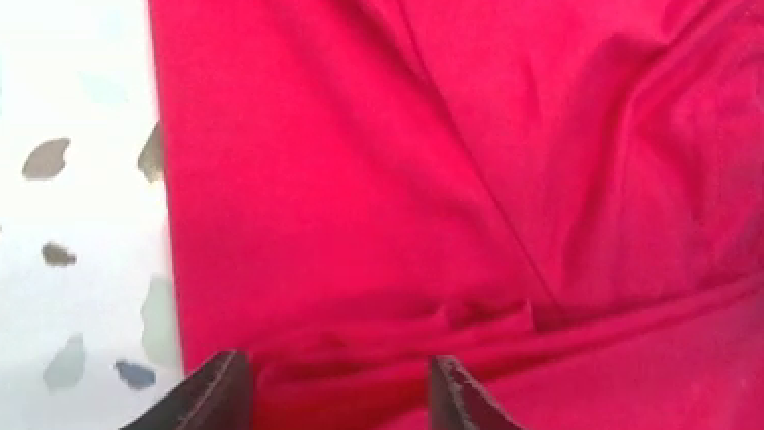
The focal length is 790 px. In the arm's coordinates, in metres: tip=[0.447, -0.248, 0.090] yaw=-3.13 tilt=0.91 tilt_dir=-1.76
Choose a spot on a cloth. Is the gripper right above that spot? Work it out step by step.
Cloth: pixel (509, 19)
Spot straight below the gripper: (280, 337)
Offset right in the image ≈ 0.063 m
Offset up in the image ≈ 0.091 m
Image right, in the arm's axes = (cos(yaw), sin(yaw)) = (cos(-3.13), sin(-3.13)) = (-1.000, -0.012)
Image up, in the arm's axes = (-sin(yaw), cos(yaw)) = (0.012, -1.000)
Move = offset right × image right + offset up × image up = 0.063 × (-1.000, -0.012) + 0.091 × (0.012, -1.000) = (-0.062, -0.092) m
Target = tip + move = (0.447, -0.248) + (-0.062, -0.092) = (0.385, -0.340) m
Distance to move = √((-0.062)² + (-0.092)²) = 0.111 m
Lined up (within 0.02 m)? 0.111 ≥ 0.02, so no
